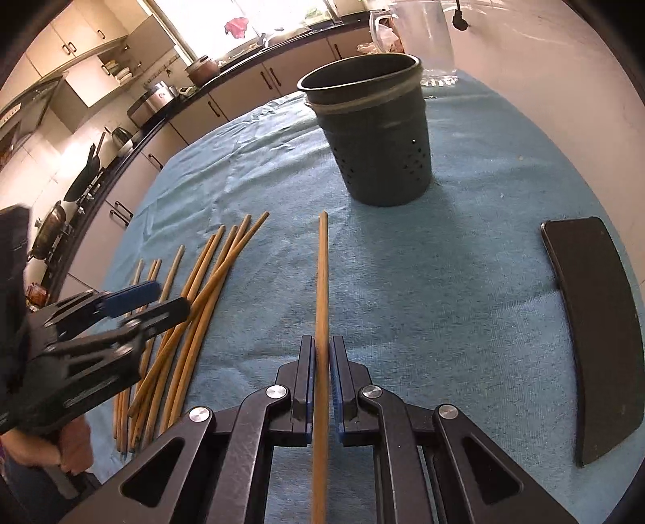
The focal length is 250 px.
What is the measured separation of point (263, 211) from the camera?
0.759 feet

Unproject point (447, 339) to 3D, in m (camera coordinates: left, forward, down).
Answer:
(-0.072, 0.120, 0.034)

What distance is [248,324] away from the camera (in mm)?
174

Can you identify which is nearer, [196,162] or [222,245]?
[222,245]

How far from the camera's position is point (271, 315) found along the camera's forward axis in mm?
171

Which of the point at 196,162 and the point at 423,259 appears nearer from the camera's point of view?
the point at 423,259

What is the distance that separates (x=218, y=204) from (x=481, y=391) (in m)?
0.306

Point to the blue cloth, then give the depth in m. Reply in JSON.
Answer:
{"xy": [443, 262], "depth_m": 0.142}

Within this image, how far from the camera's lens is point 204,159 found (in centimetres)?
38.3

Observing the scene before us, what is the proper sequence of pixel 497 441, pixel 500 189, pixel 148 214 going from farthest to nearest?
pixel 148 214 > pixel 500 189 > pixel 497 441

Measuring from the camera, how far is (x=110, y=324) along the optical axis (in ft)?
0.838

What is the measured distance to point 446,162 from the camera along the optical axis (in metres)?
0.179

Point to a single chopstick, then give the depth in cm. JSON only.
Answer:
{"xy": [322, 274], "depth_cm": 14.6}

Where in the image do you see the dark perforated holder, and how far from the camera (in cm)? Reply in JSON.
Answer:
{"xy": [379, 153], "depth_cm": 13.7}

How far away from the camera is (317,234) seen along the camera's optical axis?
0.191 m

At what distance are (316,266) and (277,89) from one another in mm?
1403

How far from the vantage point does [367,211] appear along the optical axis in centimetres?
18.4

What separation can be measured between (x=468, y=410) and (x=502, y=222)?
0.416ft

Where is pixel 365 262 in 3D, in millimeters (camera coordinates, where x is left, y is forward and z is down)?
(-32, 164, -11)

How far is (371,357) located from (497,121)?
11.23 inches
